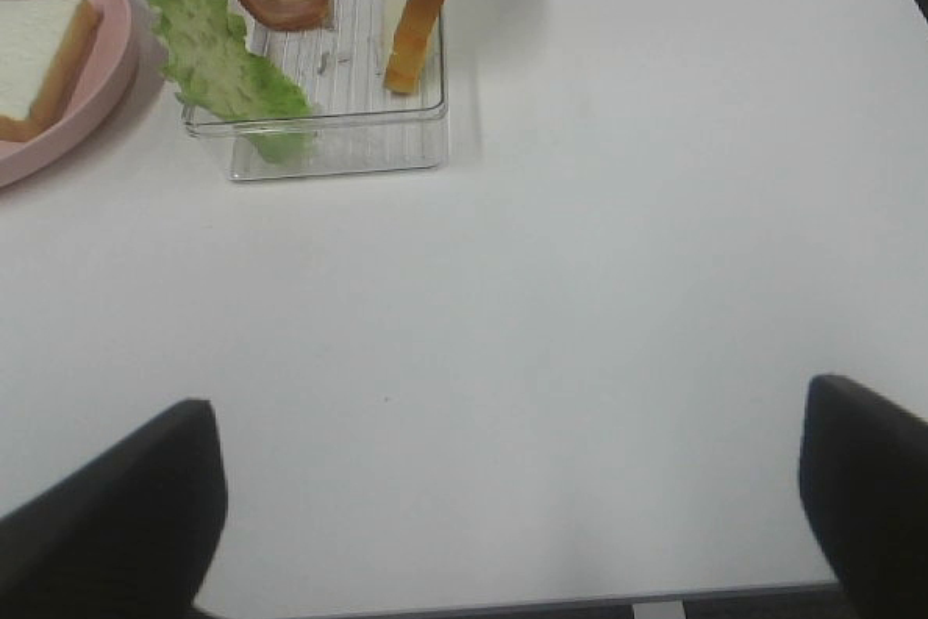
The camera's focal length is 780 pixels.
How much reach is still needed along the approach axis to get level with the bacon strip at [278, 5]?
0.409 m.
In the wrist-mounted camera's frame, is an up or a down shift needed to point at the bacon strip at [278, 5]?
Up.
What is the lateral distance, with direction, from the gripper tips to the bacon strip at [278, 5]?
Left: 0.129 m.
